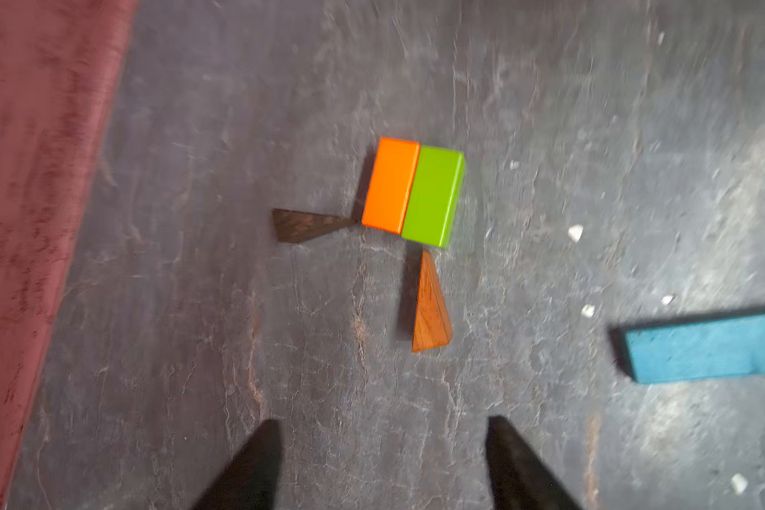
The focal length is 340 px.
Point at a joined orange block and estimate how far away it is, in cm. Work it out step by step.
Position in the image: (390, 184)
Edge pixels: (370, 179), (411, 189)
Size in pixels = sqrt((411 - 370)**2 + (189 - 179)**2) = 42 px
Real size ~ 3.0 cm
Depth = focal length * real size / size in pixels = 340 * 3.0 / 42 = 24.3 cm
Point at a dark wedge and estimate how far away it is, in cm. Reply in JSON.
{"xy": [304, 225], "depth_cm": 25.5}
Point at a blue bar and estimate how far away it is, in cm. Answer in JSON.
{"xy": [728, 346], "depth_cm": 18.6}
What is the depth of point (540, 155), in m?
0.23
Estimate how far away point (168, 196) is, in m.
0.34
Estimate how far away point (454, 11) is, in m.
0.26
